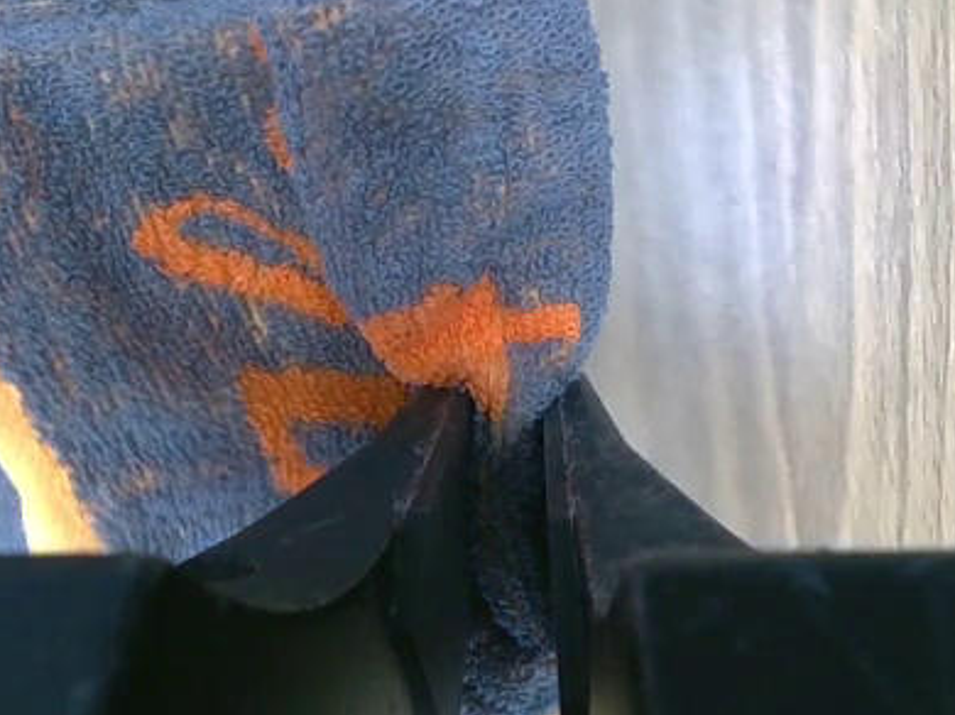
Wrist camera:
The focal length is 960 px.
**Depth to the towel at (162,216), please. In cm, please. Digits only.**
13.4

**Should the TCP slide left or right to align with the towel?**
left

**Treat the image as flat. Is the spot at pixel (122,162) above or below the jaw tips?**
above

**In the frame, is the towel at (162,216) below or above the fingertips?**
above

